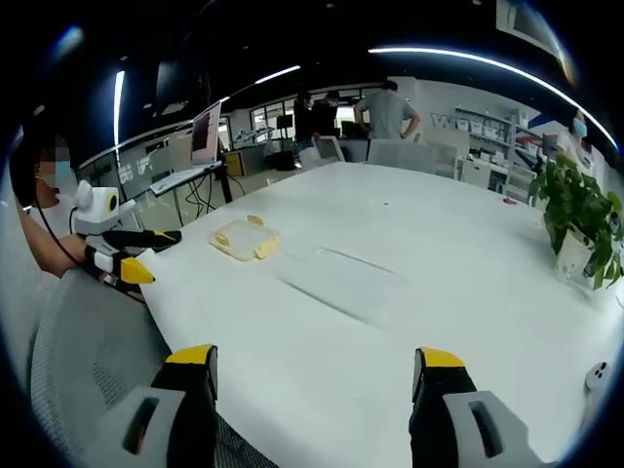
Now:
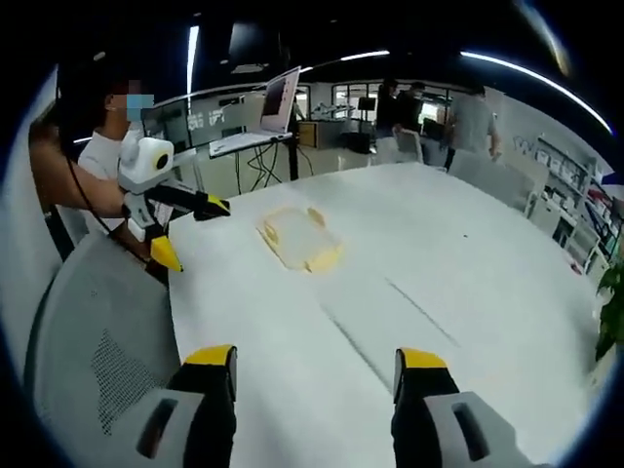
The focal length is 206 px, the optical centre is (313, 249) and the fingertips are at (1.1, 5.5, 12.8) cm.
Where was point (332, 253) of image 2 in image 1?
[272, 241]
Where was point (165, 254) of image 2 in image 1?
[136, 270]
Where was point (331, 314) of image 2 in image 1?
[286, 280]
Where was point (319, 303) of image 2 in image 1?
[273, 276]
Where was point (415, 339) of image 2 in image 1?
[366, 282]
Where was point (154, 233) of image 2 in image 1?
[122, 256]
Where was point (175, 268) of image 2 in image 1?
[147, 281]
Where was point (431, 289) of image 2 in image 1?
[367, 246]
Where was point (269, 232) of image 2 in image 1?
[221, 239]
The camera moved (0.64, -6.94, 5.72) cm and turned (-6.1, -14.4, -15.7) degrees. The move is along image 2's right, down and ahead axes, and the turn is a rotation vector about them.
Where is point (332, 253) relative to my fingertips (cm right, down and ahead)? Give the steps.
Match in image 1: (272, 241)
Lens distortion: small
With the camera's turn undone = (272, 241) rotated by (6.1, 14.4, 15.7) degrees = (330, 216)
Parallax in y = 216 - 253 = -37 px
Pixels from centre = 216 - 249 = -33 px
Depth = (focal length * move down - pixels from centre * move ahead) / parallax = (206 * (-6.94) - (-33) * 5.72) / (-37) = (-1429.64 - (-188.76)) / (-37) = -1240.88 / (-37) = 33.5 cm
Right of the camera = (x - centre x) * depth / focal length = (332 - 313) * 33.5 / 206 = 3.1 cm
Down from the camera = (y - centre y) * depth / focal length = (253 - 249) * 33.5 / 206 = 0.7 cm
Offset = (right, down, depth) - fingertips = (3.1, 0.7, 33.5) - (1.1, 5.5, 12.8) = (2.0, -4.8, 20.7) cm
Is that point where the fingertips would close? no
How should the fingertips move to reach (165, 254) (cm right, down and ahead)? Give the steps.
Match in image 1: (136, 270)
Lens distortion: too large to triangulate
Depth by eye ≈ 19.1 cm
Right of the camera ≈ -17.0 cm
Down from the camera ≈ 0.6 cm
Offset = (right, down, depth) - fingertips = (-17.0, 0.6, 19.1) - (1.1, 5.5, 12.8) = (-18.1, -4.9, 6.3) cm
Is that point where the fingertips would close? no
